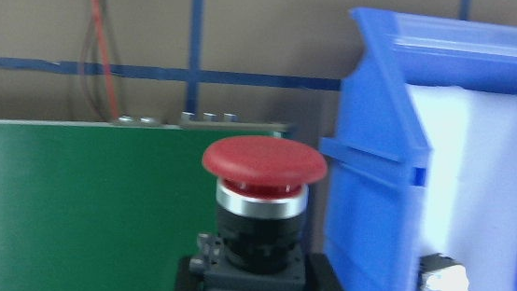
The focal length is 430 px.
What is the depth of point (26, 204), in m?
0.276
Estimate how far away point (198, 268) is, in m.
0.142
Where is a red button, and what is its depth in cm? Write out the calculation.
Location: (279, 163)
Edges: (202, 160), (325, 165)
Size in the image = √((325 - 202)² + (165 - 160)²) = 123 px
Physical size ≈ 4.1 cm
Distance from the camera = focal length · physical size / size in the image = 430 · 4.1 / 123 = 14.3 cm
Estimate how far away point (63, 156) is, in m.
0.277
